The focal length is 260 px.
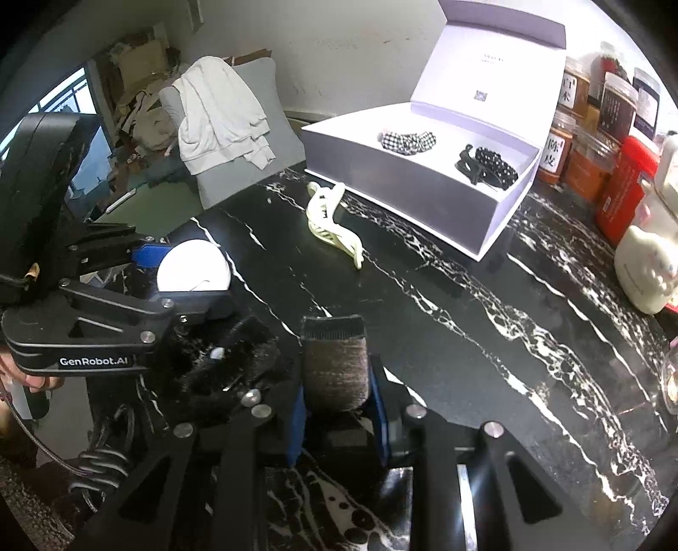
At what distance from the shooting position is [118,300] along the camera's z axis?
0.090 m

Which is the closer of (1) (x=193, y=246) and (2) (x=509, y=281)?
(1) (x=193, y=246)

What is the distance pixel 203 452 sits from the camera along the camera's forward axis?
6.1cm

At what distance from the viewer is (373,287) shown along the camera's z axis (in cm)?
18.1

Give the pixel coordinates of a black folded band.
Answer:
[335,365]

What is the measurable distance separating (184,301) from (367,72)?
794 millimetres

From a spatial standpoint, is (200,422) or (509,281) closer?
(200,422)

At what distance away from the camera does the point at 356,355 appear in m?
0.098

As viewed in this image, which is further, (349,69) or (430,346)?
(349,69)

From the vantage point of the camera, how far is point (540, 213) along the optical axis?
22.6 cm

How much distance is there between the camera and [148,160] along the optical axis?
147.1 centimetres

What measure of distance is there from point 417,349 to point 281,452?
108 mm

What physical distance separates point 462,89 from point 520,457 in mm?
438

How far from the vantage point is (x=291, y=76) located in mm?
764

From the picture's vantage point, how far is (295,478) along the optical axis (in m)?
0.110

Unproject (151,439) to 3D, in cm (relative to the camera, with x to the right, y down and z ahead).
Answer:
(-12.3, 9.7, 12.0)

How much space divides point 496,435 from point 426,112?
430 millimetres

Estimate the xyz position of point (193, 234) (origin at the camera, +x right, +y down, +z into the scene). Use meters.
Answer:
(-0.152, -0.063, 0.242)
